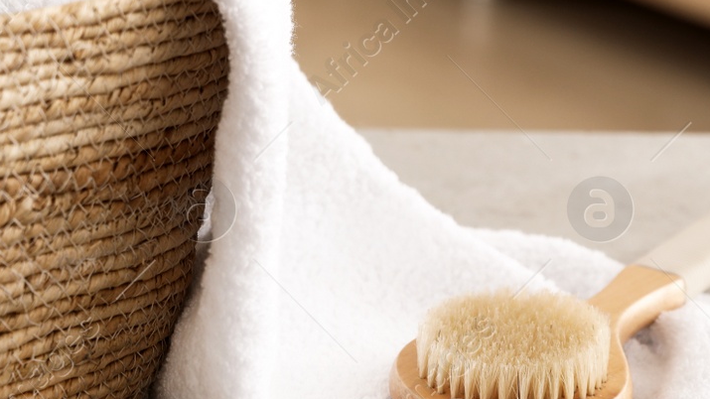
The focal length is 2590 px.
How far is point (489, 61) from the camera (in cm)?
230.7
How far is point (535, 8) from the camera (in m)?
2.47
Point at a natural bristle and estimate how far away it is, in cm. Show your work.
Position in the image: (515, 349)
Opposite edges: (418, 349), (611, 349)
Size in pixels = 611 - 418 = 193 px
Actual size: about 7.3 cm
Distance = focal length * actual size / size in pixels = 2590 * 7.3 / 193 = 98.0 cm
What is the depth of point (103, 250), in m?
0.97
